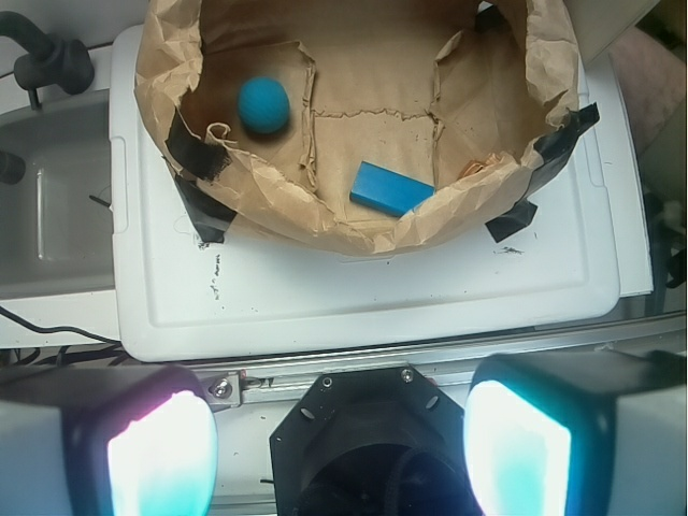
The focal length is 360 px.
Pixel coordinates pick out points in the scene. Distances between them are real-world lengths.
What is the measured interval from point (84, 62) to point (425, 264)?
1.168 ft

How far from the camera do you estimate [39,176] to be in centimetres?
36.7

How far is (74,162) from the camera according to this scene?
36.7 cm

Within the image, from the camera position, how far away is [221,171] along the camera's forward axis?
168 mm

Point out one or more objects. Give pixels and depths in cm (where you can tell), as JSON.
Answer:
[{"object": "shell", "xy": [475, 166]}, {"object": "grey tray", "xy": [54, 205], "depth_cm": 36.6}]

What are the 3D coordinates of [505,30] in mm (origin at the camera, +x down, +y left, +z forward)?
(-190, -146, 273)

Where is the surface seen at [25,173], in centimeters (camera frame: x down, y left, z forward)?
(-9.9, 33.5, 36.5)

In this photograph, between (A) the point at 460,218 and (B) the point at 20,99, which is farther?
(B) the point at 20,99

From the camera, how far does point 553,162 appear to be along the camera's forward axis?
0.554 ft

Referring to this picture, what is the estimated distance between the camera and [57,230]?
36.2 cm

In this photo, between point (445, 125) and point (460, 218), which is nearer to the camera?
point (460, 218)

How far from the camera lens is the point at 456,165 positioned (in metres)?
0.286

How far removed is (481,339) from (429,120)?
184 mm

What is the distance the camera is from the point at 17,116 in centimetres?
32.0

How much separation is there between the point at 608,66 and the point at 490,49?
0.399 ft

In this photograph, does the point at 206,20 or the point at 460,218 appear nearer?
the point at 460,218

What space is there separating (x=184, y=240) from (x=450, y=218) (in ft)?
0.703

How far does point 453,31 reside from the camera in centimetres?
29.2
